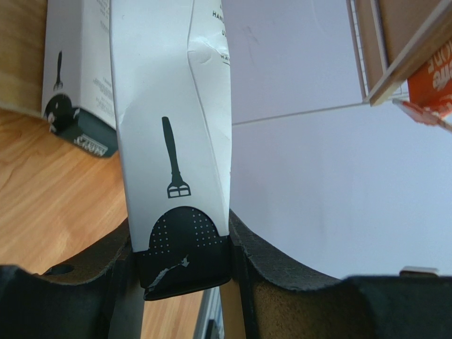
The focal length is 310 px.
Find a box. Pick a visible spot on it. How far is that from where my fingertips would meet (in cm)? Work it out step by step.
Where the fingertips would meet: at (184, 211), depth ≈ 14.9 cm
Box: at (170, 57), depth ≈ 10.2 cm
Forward = object depth - fingertip depth = 10.2 - 14.9 = -4.7 cm
Right of the fingertips ≈ -0.5 cm
Down from the fingertips ≈ -5.7 cm
Total distance = √(forward² + right² + down²) = √((-4.7)² + (-0.5)² + (-5.7)²) = 7.4 cm
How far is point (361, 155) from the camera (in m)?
0.55
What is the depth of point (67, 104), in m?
0.18
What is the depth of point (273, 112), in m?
0.56
